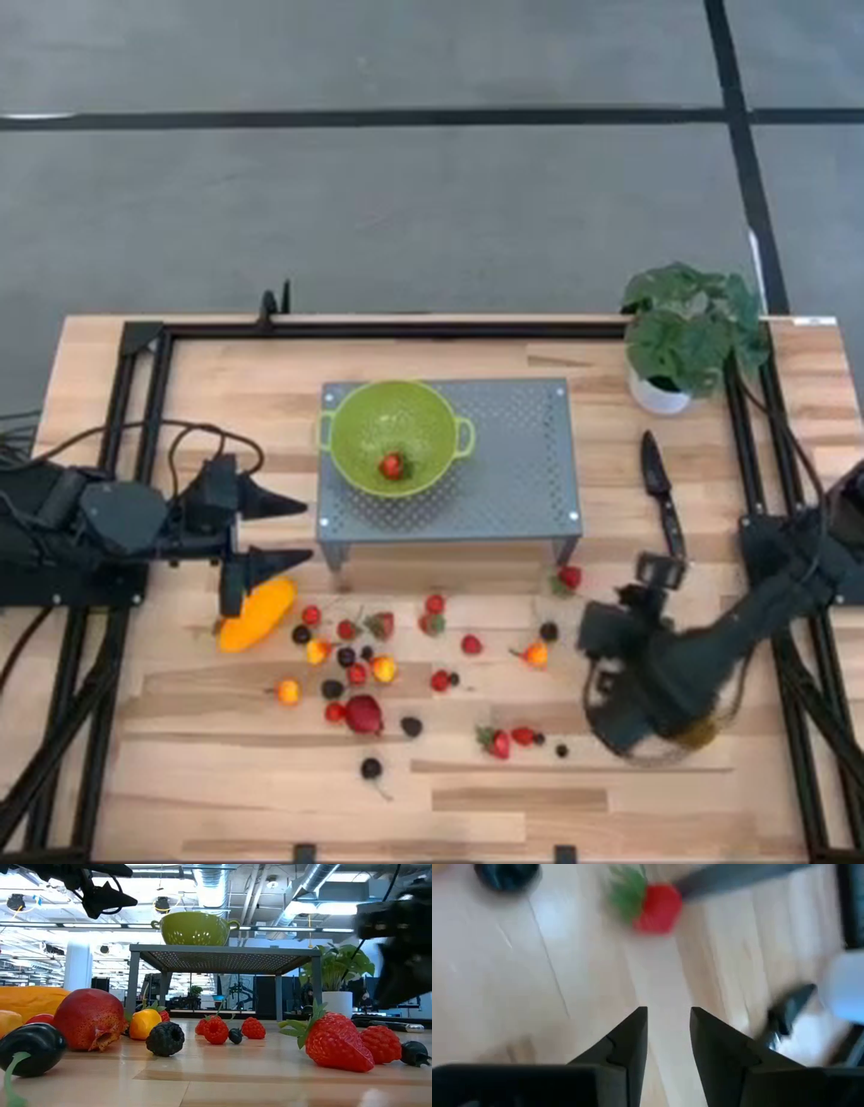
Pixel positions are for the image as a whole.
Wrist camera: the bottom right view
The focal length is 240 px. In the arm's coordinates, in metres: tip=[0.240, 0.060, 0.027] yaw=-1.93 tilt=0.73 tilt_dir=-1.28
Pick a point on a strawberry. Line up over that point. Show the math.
Strawberry: pixel (660, 908)
Going straight down, the gripper lands at: (624, 1009)
Gap right in the image ≈ 0.011 m
Gap up in the image ≈ 0.059 m
Image right, in the arm's axes = (cos(yaw), sin(yaw)) = (cos(-1.93), sin(-1.93)) = (-0.352, -0.936)
Image up, in the arm's axes = (-sin(yaw), cos(yaw)) = (0.936, -0.352)
Move = gap right × image right + gap up × image up = 0.011 × (-0.352, -0.936) + 0.059 × (0.936, -0.352) = (0.051, -0.031) m
New position = tip + move = (0.240, 0.060) + (0.051, -0.031) = (0.291, 0.029) m
Distance to move = √(0.051² + (-0.031)²) = 0.060 m
Lined up already (within 0.02 m)? 0.060 ≥ 0.02, so no
